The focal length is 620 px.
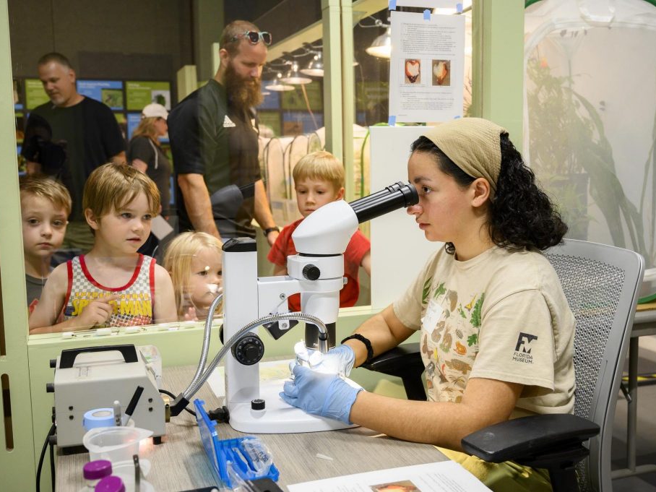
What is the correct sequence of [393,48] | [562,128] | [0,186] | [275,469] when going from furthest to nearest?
[562,128], [393,48], [0,186], [275,469]

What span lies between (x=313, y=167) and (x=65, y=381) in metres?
1.12

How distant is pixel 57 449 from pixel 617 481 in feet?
8.54

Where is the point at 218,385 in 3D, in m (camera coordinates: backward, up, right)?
(-1.69, -0.38, -0.30)

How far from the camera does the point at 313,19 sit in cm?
208

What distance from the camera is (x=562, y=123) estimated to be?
252cm

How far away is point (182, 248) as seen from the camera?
2009 mm

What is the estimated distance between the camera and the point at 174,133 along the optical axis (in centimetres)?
195

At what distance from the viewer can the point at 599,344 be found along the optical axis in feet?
5.07

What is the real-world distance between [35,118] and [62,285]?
495 millimetres

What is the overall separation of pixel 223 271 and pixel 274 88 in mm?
862

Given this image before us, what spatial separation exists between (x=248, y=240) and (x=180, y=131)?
2.32 ft

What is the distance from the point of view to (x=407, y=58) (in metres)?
2.14

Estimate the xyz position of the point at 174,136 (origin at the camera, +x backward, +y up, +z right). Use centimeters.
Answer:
(-195, 34, -48)

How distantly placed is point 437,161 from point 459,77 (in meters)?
0.83

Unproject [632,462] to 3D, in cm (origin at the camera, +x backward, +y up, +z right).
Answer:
(-262, -92, 130)

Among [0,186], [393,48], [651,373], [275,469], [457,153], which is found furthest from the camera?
[651,373]

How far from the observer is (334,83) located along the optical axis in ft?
6.89

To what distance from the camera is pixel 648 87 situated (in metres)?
2.53

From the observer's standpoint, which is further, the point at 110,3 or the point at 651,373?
the point at 651,373

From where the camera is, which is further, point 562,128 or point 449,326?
point 562,128

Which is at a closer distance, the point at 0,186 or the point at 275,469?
the point at 275,469

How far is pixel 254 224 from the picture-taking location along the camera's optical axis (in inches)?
81.6
